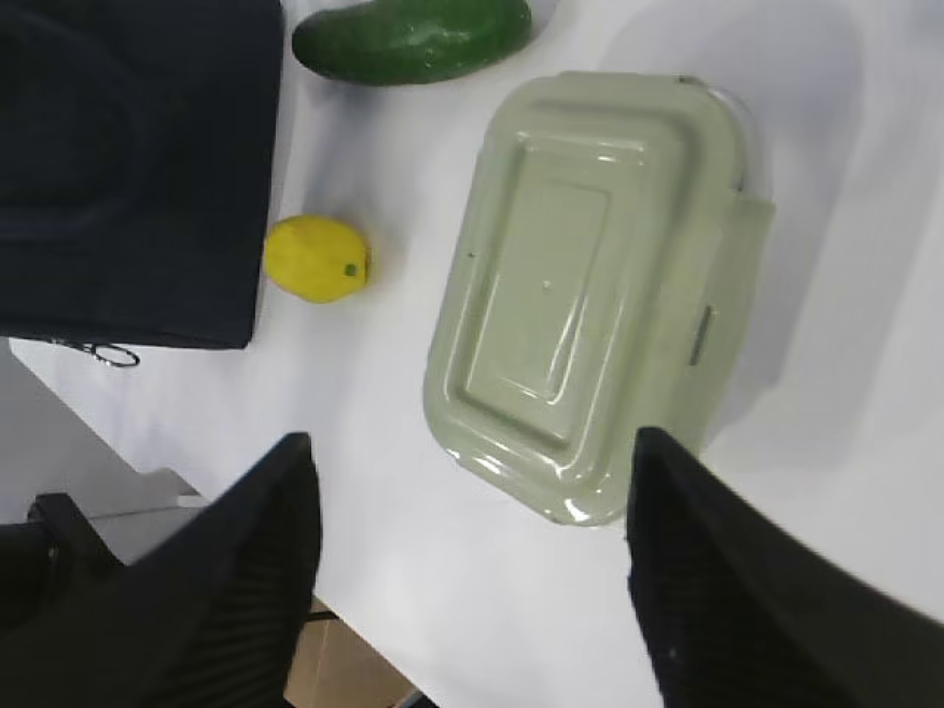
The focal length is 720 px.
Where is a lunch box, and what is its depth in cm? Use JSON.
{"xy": [590, 289], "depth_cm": 23.9}
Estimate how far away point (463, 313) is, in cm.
27.7
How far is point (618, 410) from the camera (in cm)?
23.3
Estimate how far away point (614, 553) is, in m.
0.291
